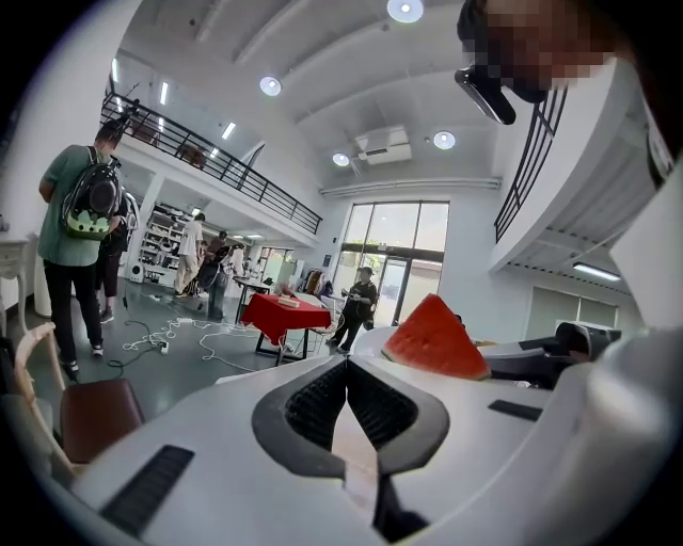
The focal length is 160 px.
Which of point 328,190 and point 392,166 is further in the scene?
point 328,190

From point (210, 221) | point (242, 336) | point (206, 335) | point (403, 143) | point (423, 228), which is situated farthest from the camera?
point (210, 221)

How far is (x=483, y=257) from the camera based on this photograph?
10.612ft

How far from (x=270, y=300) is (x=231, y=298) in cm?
316.4

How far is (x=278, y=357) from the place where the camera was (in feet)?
5.274

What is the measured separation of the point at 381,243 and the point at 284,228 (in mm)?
3166

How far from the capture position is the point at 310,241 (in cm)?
581.7

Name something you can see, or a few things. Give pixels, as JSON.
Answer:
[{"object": "watermelon", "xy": [435, 339]}]

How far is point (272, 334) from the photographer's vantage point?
1.445 meters

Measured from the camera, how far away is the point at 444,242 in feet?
13.298

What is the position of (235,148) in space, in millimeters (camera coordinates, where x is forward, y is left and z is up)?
(4229, 3869, 4549)

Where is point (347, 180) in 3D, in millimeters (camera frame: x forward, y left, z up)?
(5735, -139, 3698)

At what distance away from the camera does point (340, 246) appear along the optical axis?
5.727 metres

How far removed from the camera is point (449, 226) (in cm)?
386.6

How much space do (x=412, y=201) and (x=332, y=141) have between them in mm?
3456

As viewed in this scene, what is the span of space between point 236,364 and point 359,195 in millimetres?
6006

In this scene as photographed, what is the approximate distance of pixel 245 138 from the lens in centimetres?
386.0

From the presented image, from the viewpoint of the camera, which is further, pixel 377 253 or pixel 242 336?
pixel 377 253
